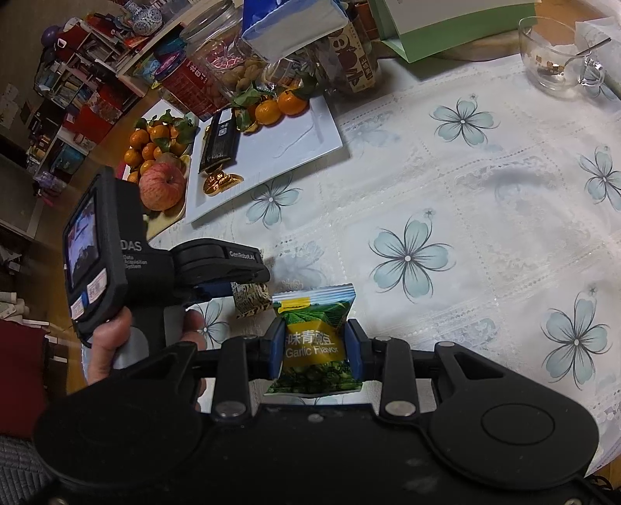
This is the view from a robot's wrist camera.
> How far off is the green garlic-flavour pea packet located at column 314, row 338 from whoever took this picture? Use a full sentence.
Measured from the camera, the green garlic-flavour pea packet located at column 314, row 338 is 13.6 cm away.
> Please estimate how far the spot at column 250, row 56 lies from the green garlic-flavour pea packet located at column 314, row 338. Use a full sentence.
Between the spot at column 250, row 56 and the green garlic-flavour pea packet located at column 314, row 338, the distance is 57.3 cm.
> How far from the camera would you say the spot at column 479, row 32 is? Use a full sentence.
The photo places the spot at column 479, row 32 at a depth of 25.8 cm.
